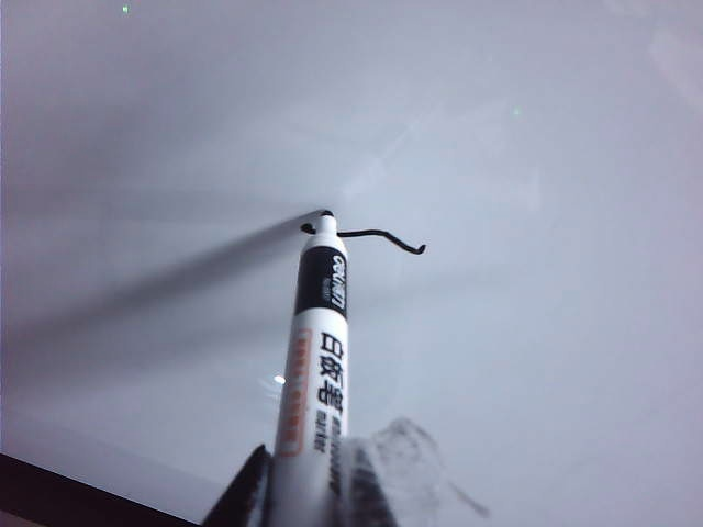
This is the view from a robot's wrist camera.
**Depth of the stroke from the viewer? I need it in cm. No need to be exact. Reply in plain English.**
The depth is 18 cm.

**Say the depth of the marker pen. I need it in cm. No need to be exact. Reply in plain English.**
11 cm or so.

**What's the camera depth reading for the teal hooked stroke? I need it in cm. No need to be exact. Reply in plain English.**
This image doesn't seem to have a teal hooked stroke in it.

